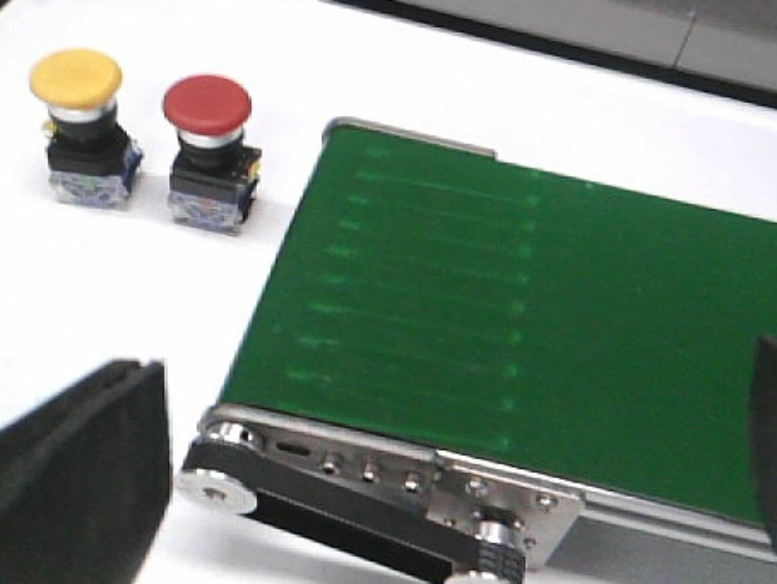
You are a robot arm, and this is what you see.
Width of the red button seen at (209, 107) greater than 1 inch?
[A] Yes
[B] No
[A]
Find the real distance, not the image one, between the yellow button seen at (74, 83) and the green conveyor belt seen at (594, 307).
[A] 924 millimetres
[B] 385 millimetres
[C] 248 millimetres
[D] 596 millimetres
[C]
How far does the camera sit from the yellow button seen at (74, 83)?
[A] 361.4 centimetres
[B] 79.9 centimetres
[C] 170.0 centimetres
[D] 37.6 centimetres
[D]
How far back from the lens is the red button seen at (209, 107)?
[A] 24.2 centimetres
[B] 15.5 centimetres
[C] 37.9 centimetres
[C]
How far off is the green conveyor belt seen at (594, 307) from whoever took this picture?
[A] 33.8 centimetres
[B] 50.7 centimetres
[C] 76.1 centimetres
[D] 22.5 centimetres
[A]
